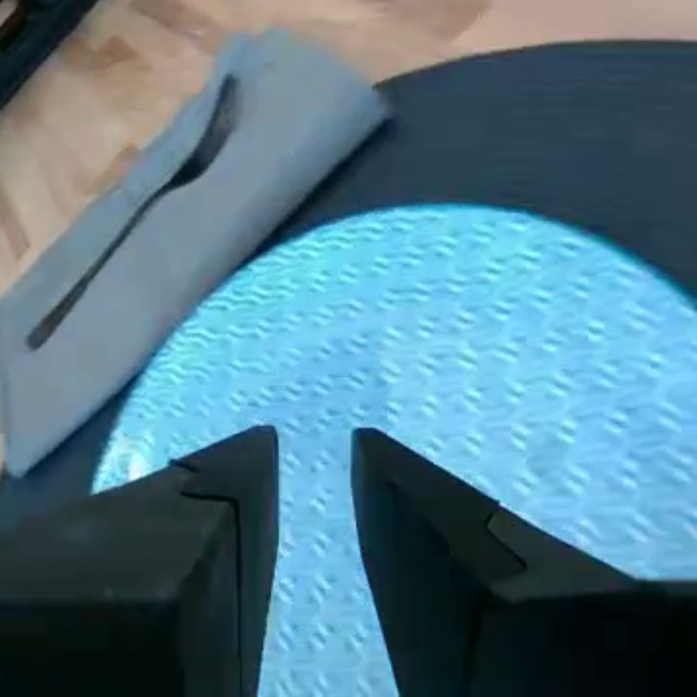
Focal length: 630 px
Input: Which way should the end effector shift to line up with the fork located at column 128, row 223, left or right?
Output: Left
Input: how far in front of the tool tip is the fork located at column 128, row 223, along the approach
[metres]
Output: 0.237 m
